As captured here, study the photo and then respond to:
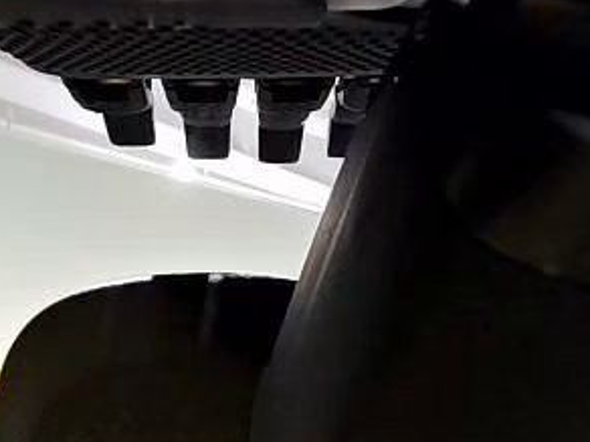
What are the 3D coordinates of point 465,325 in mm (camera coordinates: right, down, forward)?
(17, 10, 62)

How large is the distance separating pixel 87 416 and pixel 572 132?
99 mm

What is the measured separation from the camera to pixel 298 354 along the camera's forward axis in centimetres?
7.6

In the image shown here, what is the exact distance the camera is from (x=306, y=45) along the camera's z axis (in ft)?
0.266

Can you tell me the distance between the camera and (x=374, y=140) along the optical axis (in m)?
0.066

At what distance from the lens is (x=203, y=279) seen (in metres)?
0.124

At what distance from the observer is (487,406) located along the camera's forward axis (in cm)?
6.6

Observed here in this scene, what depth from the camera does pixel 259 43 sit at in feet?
0.267

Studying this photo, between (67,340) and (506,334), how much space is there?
89 mm

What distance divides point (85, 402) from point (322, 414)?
6.4 centimetres

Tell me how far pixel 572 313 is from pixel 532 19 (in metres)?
0.028

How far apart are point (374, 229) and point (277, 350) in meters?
0.028

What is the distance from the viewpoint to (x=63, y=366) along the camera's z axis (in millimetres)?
119

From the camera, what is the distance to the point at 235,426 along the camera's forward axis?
0.376ft

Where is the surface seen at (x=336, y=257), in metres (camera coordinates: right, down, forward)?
(0.004, 0.004, 0.070)

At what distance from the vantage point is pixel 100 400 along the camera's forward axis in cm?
11.7

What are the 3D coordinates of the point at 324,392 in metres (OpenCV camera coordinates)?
(0.003, 0.020, 0.071)
